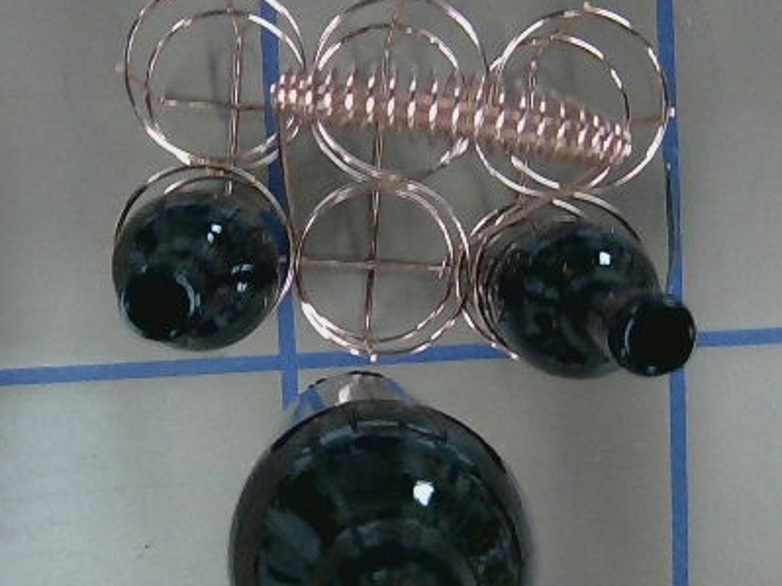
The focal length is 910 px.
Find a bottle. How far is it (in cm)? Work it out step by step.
Pixel: (571, 294)
Edges: (565, 375), (610, 225)
Apparent span = √((610 - 565)² + (375 - 225)²) = 157 px
Physical span ≈ 6.4 cm
Depth = focal length × physical span / apparent span = 910 × 6.4 / 157 = 37.1 cm
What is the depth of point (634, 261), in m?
0.36
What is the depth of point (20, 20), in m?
0.53
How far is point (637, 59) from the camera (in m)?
0.54
